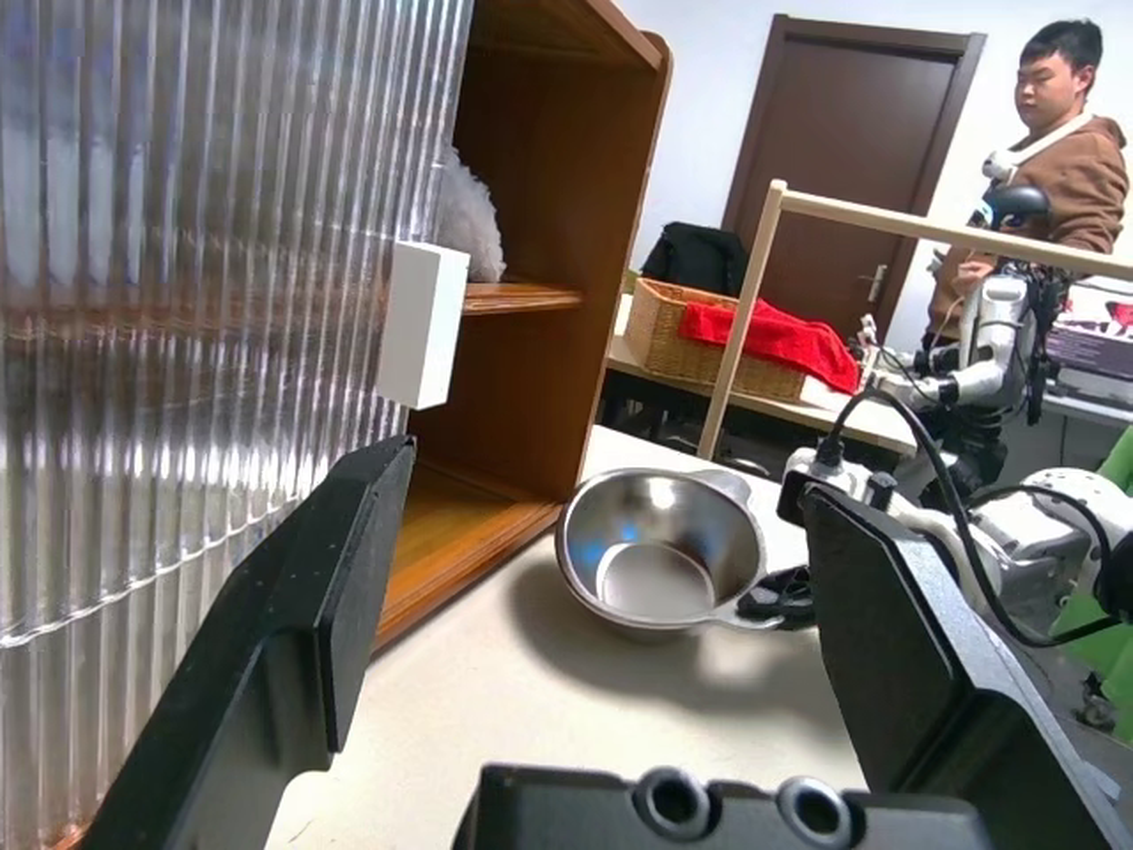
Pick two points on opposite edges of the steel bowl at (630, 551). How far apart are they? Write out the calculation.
Real size ≈ 12.9 cm
Edge pixels: (558, 554), (763, 546)
Apparent size = √((763 - 558)² + (554 - 546)²) = 205 px
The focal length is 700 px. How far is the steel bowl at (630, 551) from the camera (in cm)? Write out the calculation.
Distance from the camera = focal length · real size / apparent size = 700 · 12.9 / 205 = 44.0 cm
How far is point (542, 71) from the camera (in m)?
0.446
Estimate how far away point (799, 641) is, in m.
0.443
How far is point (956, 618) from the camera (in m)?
0.077
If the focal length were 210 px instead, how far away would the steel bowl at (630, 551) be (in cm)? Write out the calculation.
Distance from the camera = focal length · real size / apparent size = 210 · 12.9 / 205 = 13.2 cm
